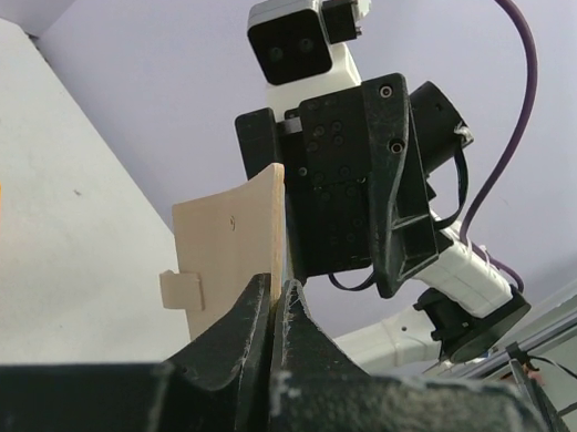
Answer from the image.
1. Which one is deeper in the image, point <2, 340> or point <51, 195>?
Point <51, 195>.
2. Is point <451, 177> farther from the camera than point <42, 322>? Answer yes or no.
Yes.
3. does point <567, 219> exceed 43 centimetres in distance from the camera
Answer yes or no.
Yes.
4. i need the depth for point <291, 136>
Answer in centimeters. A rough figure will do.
26 centimetres.
